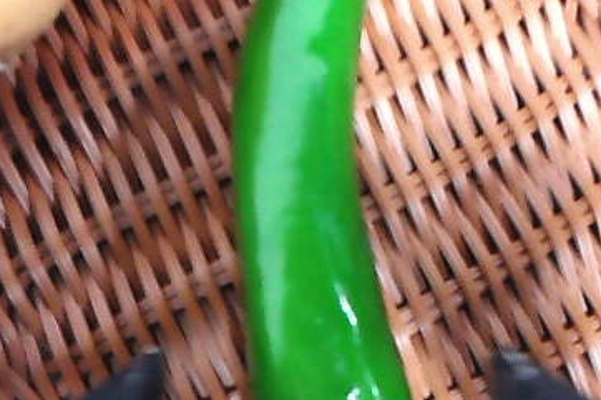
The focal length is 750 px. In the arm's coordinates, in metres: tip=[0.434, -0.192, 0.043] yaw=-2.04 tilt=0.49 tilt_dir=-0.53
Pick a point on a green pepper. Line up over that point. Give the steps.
Green pepper: pixel (319, 304)
Where the gripper would land: (329, 374)
Offset right in the image ≈ -0.001 m
Offset up in the image ≈ 0.012 m
Image right, in the arm's axes = (cos(yaw), sin(yaw)) = (cos(-2.04), sin(-2.04)) = (-0.452, -0.892)
Image up, in the arm's axes = (-sin(yaw), cos(yaw)) = (0.892, -0.452)
Move = offset right * image right + offset up * image up = -0.001 * (-0.452, -0.892) + 0.012 * (0.892, -0.452) = (0.011, -0.005) m
Goal = tip + move = (0.434, -0.192) + (0.011, -0.005) = (0.445, -0.197) m
Distance to move = sqrt(0.011^2 + (-0.005)^2) = 0.012 m
Already lined up (within 0.02 m)? 0.012 < 0.02, so yes
